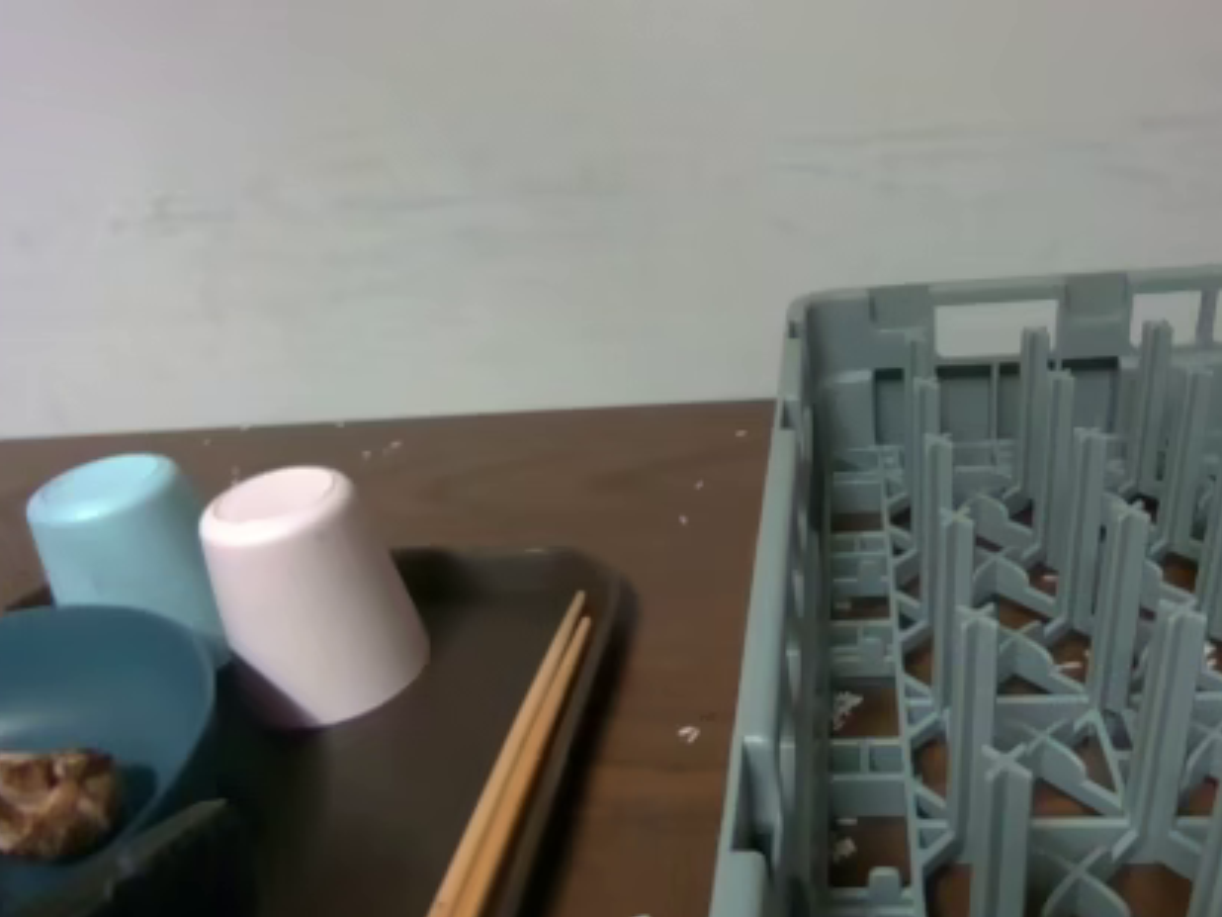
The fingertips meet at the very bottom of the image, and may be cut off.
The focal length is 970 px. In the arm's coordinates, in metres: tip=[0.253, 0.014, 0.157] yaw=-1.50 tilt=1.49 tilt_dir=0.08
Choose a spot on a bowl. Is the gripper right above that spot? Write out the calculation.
Bowl: at (45, 678)
Where the gripper would land: below the image
Offset right in the image ≈ -0.291 m
Offset up in the image ≈ 0.228 m
Image right, in the arm's axes = (cos(yaw), sin(yaw)) = (cos(-1.50), sin(-1.50)) = (0.071, -0.997)
Image up, in the arm's axes = (-sin(yaw), cos(yaw)) = (0.997, 0.071)
Move = offset right × image right + offset up × image up = -0.291 × (0.071, -0.997) + 0.228 × (0.997, 0.071) = (0.207, 0.306) m
New position = tip + move = (0.253, 0.014) + (0.207, 0.306) = (0.460, 0.320) m
Length of the move = √(0.207² + 0.306²) = 0.369 m
Lined up (within 0.02 m)? 0.369 ≥ 0.02, so no
